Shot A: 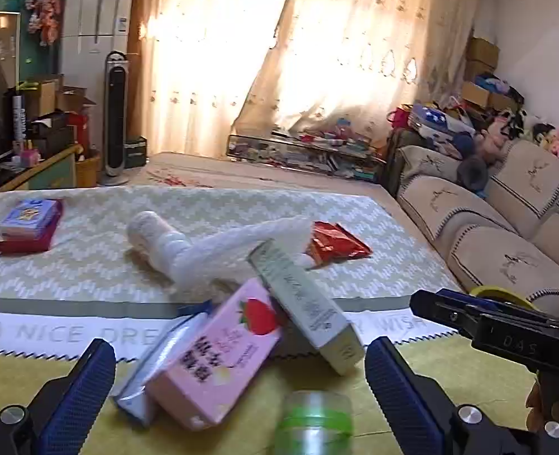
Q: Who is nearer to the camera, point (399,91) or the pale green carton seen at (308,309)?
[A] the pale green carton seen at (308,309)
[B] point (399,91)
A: A
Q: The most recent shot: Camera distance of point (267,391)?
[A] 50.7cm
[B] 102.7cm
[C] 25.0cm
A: C
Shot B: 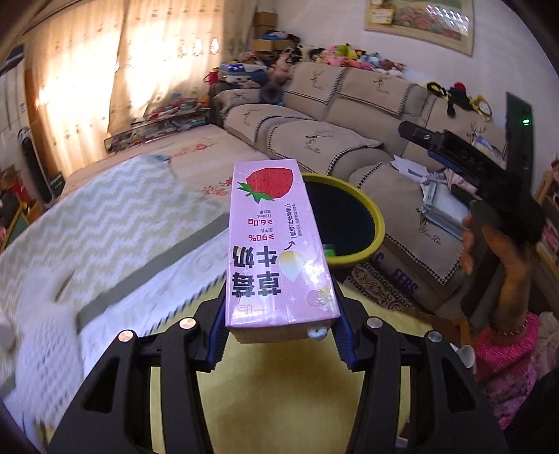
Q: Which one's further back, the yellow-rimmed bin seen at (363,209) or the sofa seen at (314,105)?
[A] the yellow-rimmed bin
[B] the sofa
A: B
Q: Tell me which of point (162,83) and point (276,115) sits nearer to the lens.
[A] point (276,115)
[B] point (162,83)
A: A
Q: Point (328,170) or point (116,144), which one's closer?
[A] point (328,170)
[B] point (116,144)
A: A
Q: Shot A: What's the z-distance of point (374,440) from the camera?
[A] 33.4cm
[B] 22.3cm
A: B
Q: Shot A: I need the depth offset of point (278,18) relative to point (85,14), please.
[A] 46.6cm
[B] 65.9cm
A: B
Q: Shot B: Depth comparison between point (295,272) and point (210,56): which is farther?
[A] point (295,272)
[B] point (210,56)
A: B
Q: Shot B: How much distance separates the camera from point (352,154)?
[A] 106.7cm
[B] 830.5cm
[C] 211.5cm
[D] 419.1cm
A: A
